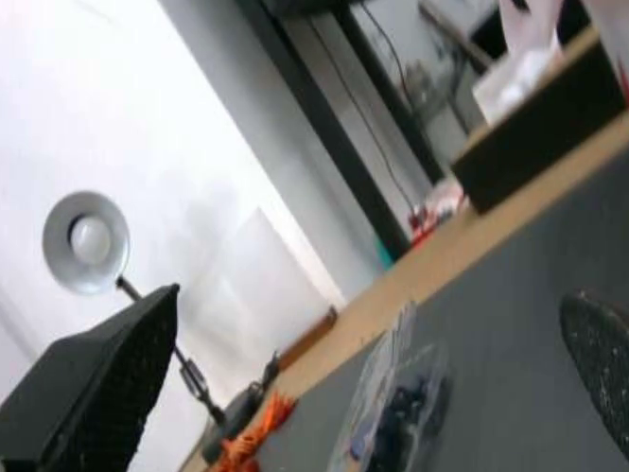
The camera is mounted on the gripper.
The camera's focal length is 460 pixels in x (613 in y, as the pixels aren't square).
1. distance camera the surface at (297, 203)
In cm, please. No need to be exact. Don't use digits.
Ninety-eight centimetres.
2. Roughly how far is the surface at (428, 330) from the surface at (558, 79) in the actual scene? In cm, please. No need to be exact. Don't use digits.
Twenty-nine centimetres.
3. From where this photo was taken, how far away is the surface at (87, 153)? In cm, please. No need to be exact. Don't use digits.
One hundred four centimetres.
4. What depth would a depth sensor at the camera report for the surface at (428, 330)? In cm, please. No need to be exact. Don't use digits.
Fifty-four centimetres.
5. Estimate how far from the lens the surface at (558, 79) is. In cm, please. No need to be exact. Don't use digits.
Fifty-eight centimetres.
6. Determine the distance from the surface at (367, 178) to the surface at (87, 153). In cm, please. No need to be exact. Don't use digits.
Sixty-two centimetres.
